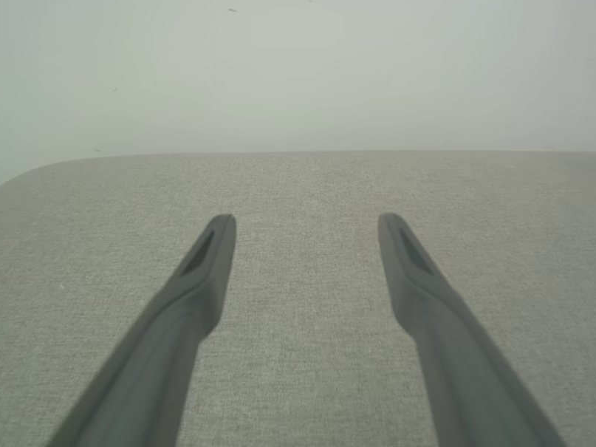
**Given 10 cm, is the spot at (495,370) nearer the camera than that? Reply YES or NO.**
YES.

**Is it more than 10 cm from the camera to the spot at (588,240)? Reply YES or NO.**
YES.

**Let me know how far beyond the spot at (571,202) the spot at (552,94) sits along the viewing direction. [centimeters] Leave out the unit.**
24.3

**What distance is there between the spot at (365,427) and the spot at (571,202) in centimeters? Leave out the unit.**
30.9

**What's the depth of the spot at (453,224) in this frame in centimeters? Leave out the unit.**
31.9

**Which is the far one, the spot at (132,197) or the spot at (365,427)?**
spot at (132,197)

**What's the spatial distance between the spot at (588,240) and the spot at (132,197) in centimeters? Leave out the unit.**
43.5

